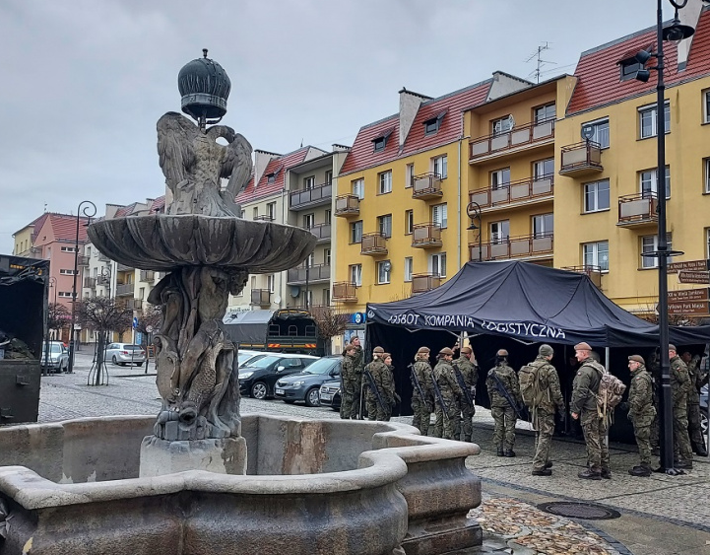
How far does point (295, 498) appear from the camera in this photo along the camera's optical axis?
4.35m

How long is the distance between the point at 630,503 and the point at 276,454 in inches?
161

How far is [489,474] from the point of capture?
9.87 m

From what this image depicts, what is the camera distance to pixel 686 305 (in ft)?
45.0

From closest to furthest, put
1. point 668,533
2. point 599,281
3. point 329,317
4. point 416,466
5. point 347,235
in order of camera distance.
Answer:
point 416,466 → point 668,533 → point 599,281 → point 329,317 → point 347,235

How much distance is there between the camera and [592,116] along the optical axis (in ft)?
96.8

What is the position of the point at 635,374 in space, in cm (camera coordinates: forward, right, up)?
(1049, 408, -141)

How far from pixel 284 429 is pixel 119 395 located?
14877 mm

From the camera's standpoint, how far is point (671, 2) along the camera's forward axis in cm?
1103

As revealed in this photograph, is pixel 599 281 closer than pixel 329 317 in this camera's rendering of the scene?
Yes

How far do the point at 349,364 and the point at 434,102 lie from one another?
28.5 metres

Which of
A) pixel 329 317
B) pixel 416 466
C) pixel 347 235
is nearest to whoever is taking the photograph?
pixel 416 466

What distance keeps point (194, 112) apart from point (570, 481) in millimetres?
6687

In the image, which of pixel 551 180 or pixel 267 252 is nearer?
pixel 267 252

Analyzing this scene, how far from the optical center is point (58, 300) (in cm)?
7741

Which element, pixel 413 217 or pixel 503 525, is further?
pixel 413 217

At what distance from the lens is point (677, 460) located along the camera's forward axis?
1098 cm

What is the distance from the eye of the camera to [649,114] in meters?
27.8

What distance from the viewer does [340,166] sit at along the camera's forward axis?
142 ft

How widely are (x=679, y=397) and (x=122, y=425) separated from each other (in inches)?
334

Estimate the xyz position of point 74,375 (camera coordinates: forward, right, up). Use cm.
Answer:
(3140, -1267, -440)

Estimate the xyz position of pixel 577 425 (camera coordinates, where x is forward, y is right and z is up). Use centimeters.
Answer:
(1362, 422, -281)

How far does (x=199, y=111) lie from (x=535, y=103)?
94.2 feet
